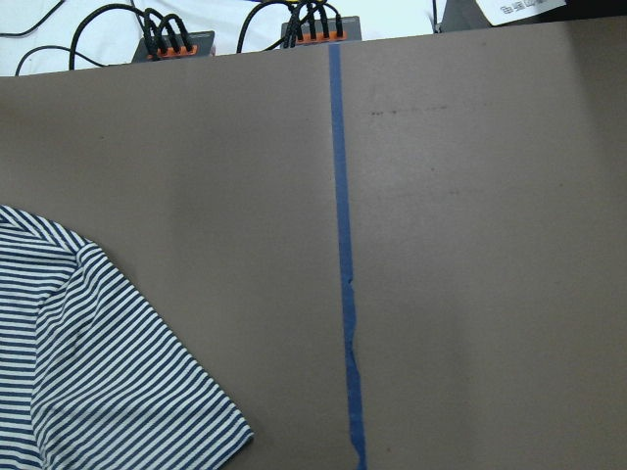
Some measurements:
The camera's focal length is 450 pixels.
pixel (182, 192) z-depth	15.3 inches.
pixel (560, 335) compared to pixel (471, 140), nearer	Pixel (560, 335).
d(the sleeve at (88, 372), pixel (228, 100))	10.1 inches.
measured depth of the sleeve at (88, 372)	13.7 inches.
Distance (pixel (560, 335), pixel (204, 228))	11.2 inches.
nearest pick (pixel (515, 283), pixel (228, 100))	Pixel (515, 283).
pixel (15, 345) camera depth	14.2 inches.
